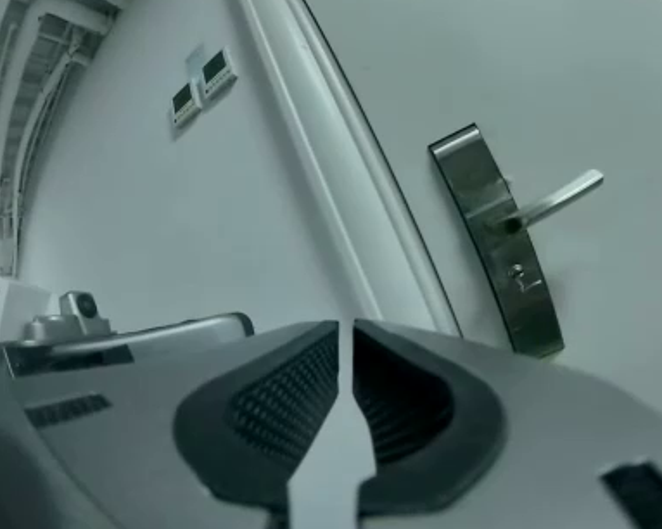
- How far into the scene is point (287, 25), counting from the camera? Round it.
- 0.32 metres.
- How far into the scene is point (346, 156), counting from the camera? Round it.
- 0.34 metres.
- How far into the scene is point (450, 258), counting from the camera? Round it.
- 0.33 metres.
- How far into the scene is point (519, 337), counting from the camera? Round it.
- 0.31 metres.
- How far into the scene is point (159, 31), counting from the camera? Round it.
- 0.46 metres.
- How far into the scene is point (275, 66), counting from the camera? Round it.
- 0.33 metres.
